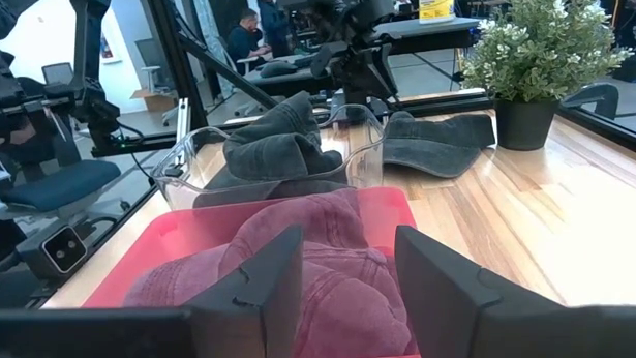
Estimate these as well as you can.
[request] what is distance of the point at (461, 148) to the camera
Report lengths in mm.
[reply] 501
[request] If you measured from the camera, how much farther would the point at (471, 169) be than the point at (633, 303), in mm?
[reply] 226
[request] what is distance between the point at (563, 299) and the point at (461, 148)
Report lengths in mm.
[reply] 279
